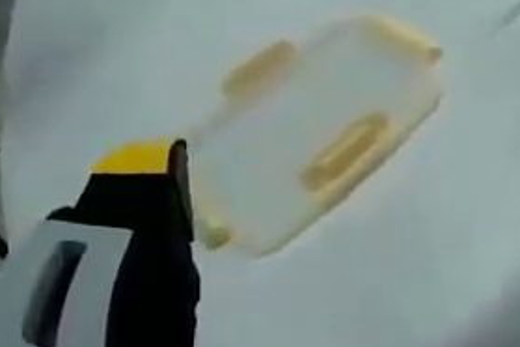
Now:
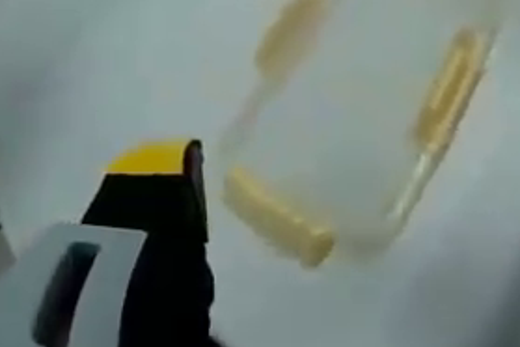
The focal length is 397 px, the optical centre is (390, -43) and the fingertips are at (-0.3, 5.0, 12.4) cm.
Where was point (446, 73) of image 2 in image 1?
[344, 141]
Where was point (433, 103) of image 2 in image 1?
[323, 162]
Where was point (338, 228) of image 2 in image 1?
[235, 229]
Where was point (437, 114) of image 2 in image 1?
[327, 171]
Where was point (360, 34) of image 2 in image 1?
[310, 92]
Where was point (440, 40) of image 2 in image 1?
[355, 114]
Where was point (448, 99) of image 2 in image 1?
[343, 162]
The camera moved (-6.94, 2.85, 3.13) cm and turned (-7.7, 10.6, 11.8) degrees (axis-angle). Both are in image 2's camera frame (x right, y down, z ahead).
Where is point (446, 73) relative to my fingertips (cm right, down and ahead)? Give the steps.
Match in image 1: (344, 141)
Lens distortion: large, but it mostly cancels out here
With the camera's turn undone = (344, 141) rotated by (7.7, -10.6, -11.8) degrees = (305, 97)
Parallax in x = 305 − 446 = -141 px
Pixels from centre = 305 − 390 = -85 px
Depth = (focal length × move right − pixels from centre × move ahead) / parallax = (397 × (-6.94) − (-85) × 3.13) / (-141) = (-2755.18 − (-266.05)) / (-141) = -2489.13 / (-141) = 17.7 cm
Right of the camera ≈ 2.6 cm
Down from the camera ≈ 5.4 cm
From the fingertips = (right, down, depth) − fingertips = (2.6, 5.4, 17.7) − (-0.3, 5.0, 12.4) = (2.9, 0.4, 5.3) cm
Would closing now pinch that exact spot? no
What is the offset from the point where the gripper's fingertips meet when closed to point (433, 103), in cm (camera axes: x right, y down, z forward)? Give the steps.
Match in image 1: (323, 162)
Lens distortion: large, but it mostly cancels out here
With the camera's turn undone = (323, 162) rotated by (7.7, -10.6, -11.8) degrees = (289, 121)
Parallax in x = 289 − 433 = -144 px
Pixels from centre = 289 − 390 = -101 px
Depth = (focal length × move right − pixels from centre × move ahead) / parallax = (397 × (-6.94) − (-101) × 3.13) / (-144) = (-2755.18 − (-316.13)) / (-144) = -2439.05 / (-144) = 16.9 cm
Right of the camera ≈ 1.9 cm
Down from the camera ≈ 6.6 cm
From the fingertips = (right, down, depth) − fingertips = (1.9, 6.6, 16.9) − (-0.3, 5.0, 12.4) = (2.2, 1.6, 4.5) cm
Would closing now pinch that exact spot? no
